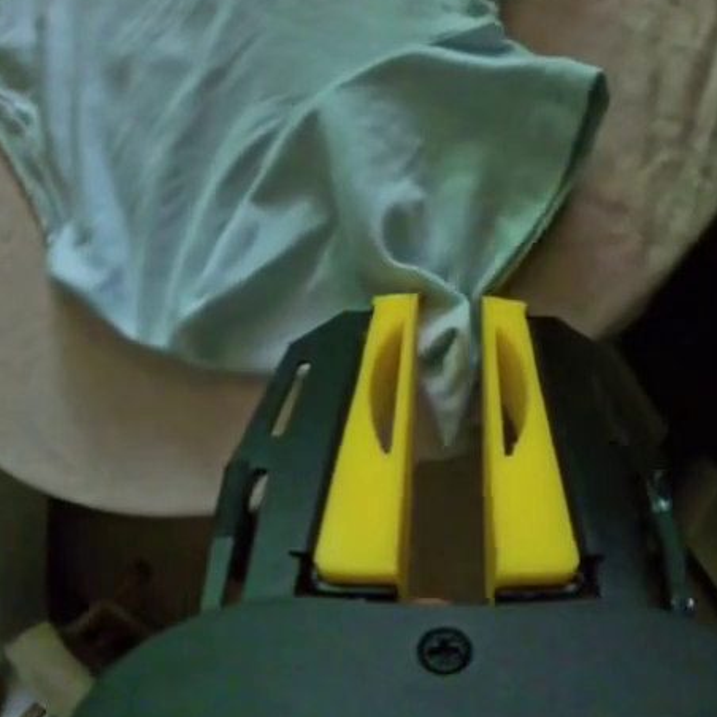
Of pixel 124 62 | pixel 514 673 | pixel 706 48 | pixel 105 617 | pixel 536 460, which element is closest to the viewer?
pixel 514 673

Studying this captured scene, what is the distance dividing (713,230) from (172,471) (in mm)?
278

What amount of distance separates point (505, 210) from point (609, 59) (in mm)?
81

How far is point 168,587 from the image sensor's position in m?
1.235

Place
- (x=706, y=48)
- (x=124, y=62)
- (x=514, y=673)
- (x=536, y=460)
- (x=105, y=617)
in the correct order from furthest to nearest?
(x=105, y=617), (x=124, y=62), (x=706, y=48), (x=536, y=460), (x=514, y=673)

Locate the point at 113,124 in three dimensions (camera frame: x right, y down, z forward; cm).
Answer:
(-13.5, -11.5, 19.9)

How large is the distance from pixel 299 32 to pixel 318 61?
19mm

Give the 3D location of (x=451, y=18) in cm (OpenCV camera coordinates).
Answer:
(3.2, -14.0, 14.8)

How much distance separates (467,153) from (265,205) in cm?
8.8

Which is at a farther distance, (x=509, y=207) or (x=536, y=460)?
(x=509, y=207)

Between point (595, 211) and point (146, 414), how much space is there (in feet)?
0.750

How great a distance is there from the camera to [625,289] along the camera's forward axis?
15.0cm

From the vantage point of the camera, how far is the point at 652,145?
0.445 feet

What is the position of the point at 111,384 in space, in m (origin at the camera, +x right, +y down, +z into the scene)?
(-0.132, 0.016, 0.224)

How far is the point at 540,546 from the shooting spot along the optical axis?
6.4 centimetres

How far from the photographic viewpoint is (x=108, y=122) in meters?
0.200

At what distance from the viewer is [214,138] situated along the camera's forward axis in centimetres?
18.5

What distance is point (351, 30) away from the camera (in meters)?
0.159

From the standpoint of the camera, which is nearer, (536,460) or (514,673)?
(514,673)

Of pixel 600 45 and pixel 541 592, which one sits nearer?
pixel 541 592

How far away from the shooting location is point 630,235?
0.146 m

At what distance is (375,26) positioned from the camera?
15.6cm
